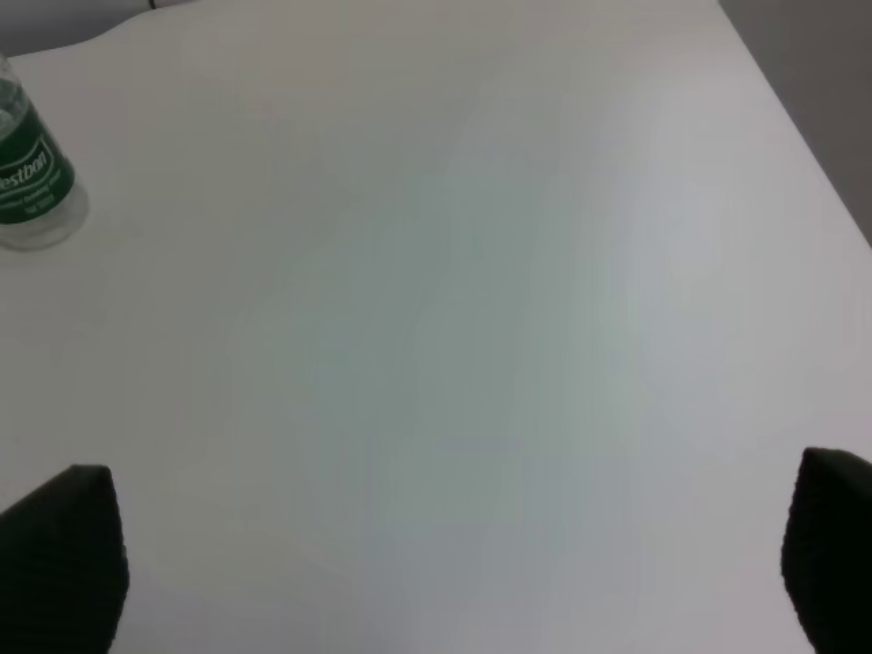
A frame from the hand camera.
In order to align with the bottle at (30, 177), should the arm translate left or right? Left.
